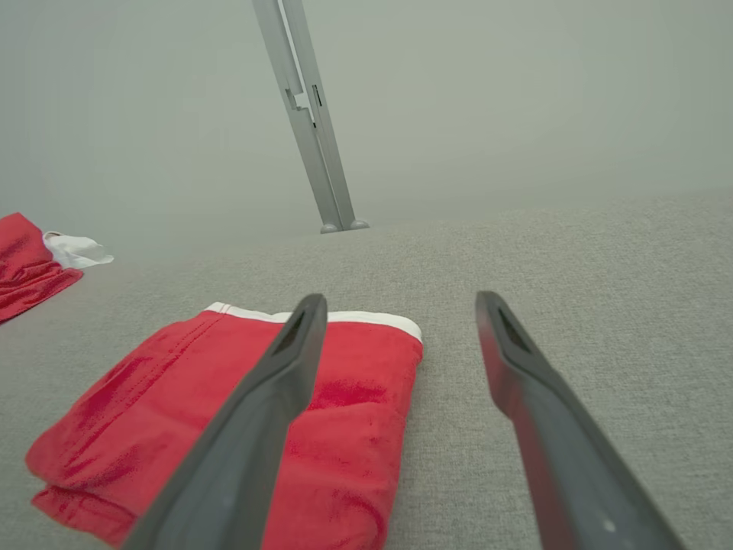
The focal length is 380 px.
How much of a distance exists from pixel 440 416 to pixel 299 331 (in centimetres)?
15.6

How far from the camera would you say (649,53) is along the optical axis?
540mm

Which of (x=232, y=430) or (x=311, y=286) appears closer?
(x=232, y=430)

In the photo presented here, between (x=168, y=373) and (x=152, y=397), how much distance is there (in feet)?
0.06

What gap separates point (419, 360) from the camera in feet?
0.79

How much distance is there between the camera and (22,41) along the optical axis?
0.68 metres

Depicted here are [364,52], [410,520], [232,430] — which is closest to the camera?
[232,430]

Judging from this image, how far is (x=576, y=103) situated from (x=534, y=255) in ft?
1.39

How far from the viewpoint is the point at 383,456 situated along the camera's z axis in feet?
0.58

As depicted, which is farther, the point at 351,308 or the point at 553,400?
the point at 351,308

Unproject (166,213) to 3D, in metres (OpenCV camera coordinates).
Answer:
(-0.442, -0.136, 0.853)

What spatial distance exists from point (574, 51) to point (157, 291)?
0.68 m

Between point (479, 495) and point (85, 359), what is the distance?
1.147 ft

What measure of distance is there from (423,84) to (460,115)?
0.08 m

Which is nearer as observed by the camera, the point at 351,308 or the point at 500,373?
the point at 500,373

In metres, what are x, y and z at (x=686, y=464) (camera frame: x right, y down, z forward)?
(0.155, 0.092, 0.170)

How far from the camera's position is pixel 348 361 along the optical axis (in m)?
0.22

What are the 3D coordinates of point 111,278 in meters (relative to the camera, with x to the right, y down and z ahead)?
(-0.324, 0.004, 0.491)

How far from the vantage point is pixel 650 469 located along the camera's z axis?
172mm

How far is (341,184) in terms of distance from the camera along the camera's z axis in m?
0.75

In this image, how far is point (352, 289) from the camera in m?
0.34

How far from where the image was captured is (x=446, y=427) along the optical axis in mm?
213

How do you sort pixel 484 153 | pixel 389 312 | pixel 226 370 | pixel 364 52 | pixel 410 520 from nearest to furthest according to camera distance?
pixel 410 520
pixel 226 370
pixel 389 312
pixel 364 52
pixel 484 153
